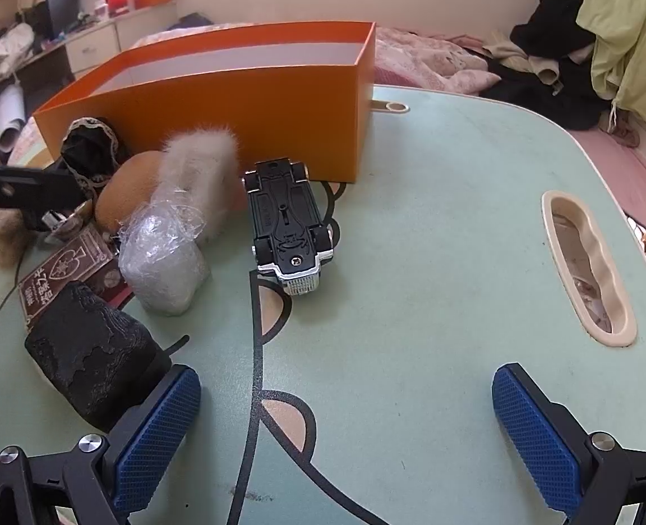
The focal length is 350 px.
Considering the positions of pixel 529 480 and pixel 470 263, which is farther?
pixel 470 263

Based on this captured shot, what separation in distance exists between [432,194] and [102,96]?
19.3 cm

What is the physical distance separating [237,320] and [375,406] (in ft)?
0.208

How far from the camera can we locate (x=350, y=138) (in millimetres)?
169

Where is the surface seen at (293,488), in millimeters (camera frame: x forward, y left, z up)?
(91, 10, -70)

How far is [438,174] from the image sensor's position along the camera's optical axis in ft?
0.627

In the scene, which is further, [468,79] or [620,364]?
[468,79]

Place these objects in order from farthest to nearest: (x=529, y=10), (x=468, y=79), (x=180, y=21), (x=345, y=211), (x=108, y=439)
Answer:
(x=180, y=21) → (x=529, y=10) → (x=468, y=79) → (x=345, y=211) → (x=108, y=439)

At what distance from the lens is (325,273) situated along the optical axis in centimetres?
14.8

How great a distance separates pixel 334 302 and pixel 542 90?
982mm

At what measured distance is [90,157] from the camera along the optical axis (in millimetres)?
155

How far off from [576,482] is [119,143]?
0.809 ft

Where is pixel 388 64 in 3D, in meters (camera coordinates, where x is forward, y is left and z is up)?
(0.561, -0.116, 0.370)

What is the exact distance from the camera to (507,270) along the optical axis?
142mm

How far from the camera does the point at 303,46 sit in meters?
0.235

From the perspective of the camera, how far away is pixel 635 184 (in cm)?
52.8

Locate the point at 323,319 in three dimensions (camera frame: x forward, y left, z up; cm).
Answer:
(13.3, 0.0, -2.2)

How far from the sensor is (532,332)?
0.120 m

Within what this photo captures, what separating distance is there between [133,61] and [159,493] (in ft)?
1.071

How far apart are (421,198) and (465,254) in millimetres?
43

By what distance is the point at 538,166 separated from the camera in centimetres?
19.6

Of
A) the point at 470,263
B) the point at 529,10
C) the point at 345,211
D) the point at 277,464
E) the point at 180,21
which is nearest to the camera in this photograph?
the point at 277,464

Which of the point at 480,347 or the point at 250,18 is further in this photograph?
the point at 250,18
